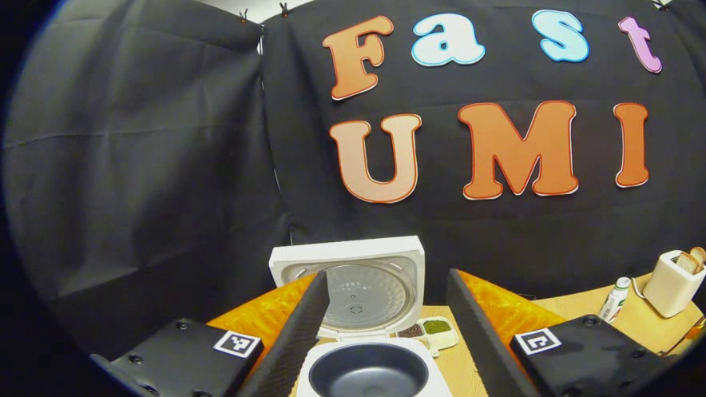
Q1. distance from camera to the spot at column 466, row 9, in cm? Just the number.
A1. 55.4

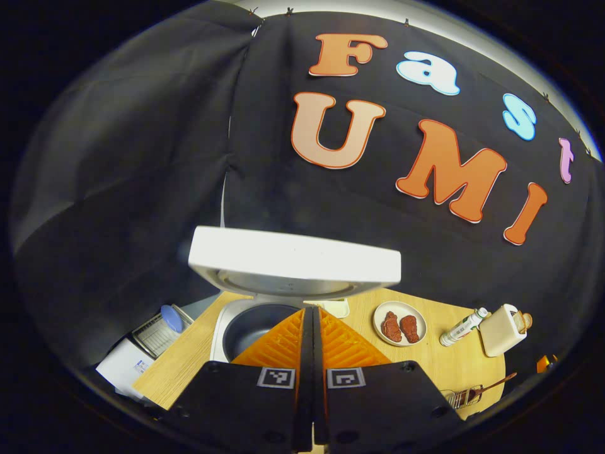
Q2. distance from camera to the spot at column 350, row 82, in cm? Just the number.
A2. 51.4

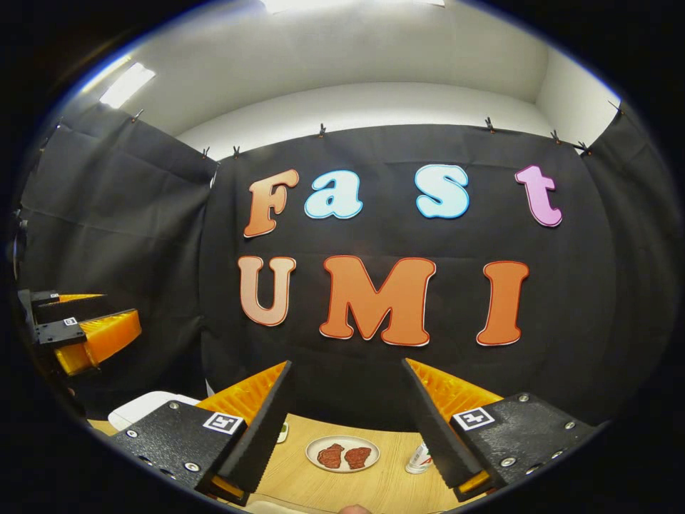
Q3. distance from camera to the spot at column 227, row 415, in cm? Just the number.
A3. 6.6

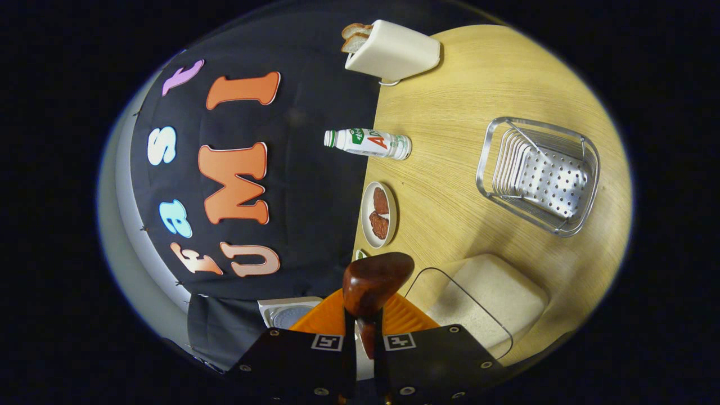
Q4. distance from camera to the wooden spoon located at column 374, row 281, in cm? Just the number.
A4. 7.8

